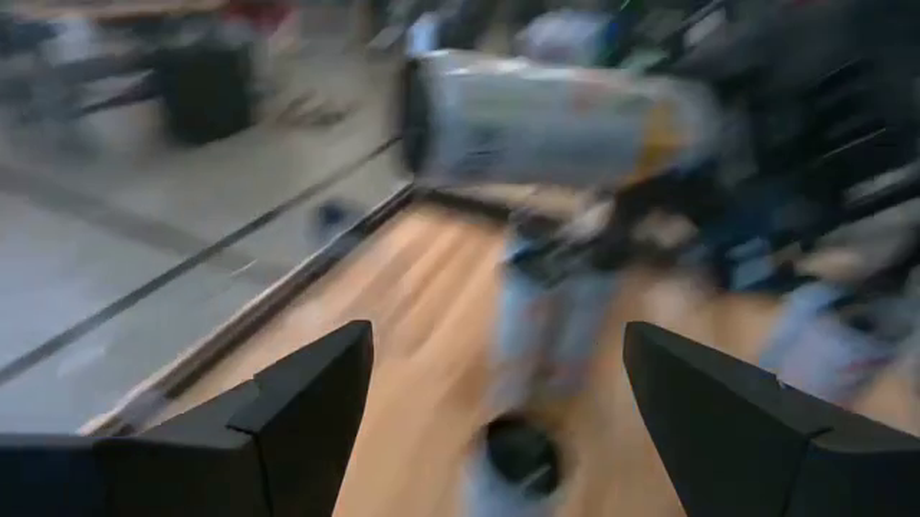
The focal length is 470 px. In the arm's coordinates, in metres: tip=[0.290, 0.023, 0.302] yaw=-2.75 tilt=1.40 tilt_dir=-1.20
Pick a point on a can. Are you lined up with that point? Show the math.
Can: at (512, 487)
Spot straight below the gripper: below the image
Gap right in the image ≈ 0.028 m
Gap up in the image ≈ 0.067 m
Image right, in the arm's axes = (cos(yaw), sin(yaw)) = (cos(-2.75), sin(-2.75)) = (-0.924, -0.382)
Image up, in the arm's axes = (-sin(yaw), cos(yaw)) = (0.382, -0.924)
Move = gap right * image right + gap up * image up = 0.028 * (-0.924, -0.382) + 0.067 * (0.382, -0.924) = (0.000, -0.073) m
Target = tip + move = (0.290, 0.023) + (0.000, -0.073) = (0.290, -0.050) m
Distance to move = sqrt(0.000^2 + (-0.073)^2) = 0.073 m
Lined up (within 0.02 m)? 0.073 >= 0.02, so no
